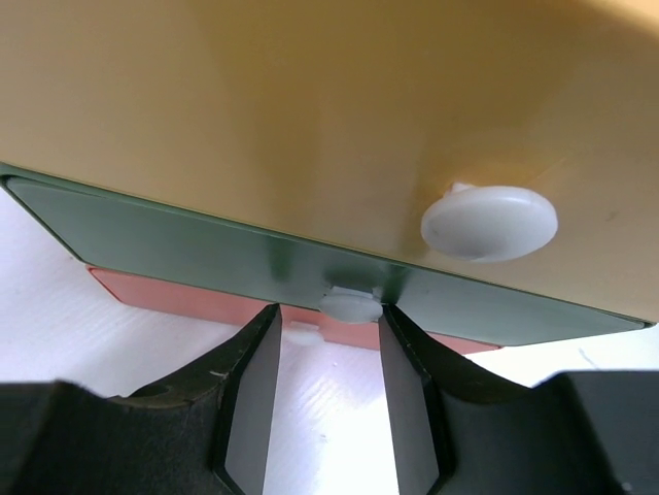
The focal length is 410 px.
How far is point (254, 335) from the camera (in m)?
0.11
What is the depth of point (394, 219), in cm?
8.6
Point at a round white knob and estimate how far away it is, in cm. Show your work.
Position in the image: (489, 221)
Edge pixels: (422, 219), (557, 228)
Apparent span = sqrt((557 - 422)^2 + (228 - 219)^2) = 135 px
Physical span ≈ 2.2 cm
Depth = focal length * physical span / apparent span = 410 * 2.2 / 135 = 6.7 cm
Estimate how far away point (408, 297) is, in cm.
13.3
